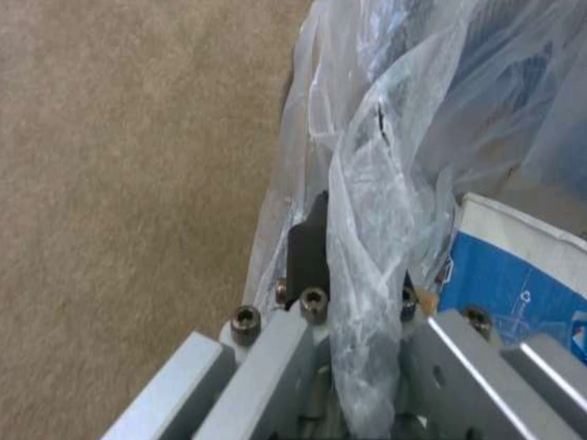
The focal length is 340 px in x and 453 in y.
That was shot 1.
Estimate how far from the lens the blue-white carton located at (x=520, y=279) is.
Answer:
Roughly 208mm from the viewpoint.
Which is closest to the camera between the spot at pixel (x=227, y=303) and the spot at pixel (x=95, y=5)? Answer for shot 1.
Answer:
Going with the spot at pixel (x=227, y=303).
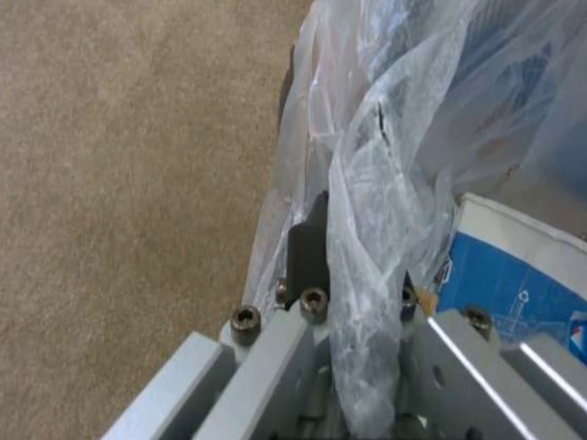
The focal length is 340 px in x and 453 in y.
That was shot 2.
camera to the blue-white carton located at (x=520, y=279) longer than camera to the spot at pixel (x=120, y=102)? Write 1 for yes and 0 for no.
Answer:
0
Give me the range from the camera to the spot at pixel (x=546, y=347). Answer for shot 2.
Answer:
Approximately 78mm.
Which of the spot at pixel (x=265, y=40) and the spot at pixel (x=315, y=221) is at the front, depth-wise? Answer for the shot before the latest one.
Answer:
The spot at pixel (x=315, y=221) is nearer.
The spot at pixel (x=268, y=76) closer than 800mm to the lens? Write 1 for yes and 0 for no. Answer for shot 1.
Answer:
1
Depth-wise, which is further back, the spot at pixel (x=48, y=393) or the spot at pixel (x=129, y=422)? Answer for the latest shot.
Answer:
My answer is the spot at pixel (x=48, y=393).
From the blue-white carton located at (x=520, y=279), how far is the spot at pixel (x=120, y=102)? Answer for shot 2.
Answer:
Around 481mm, point to point.
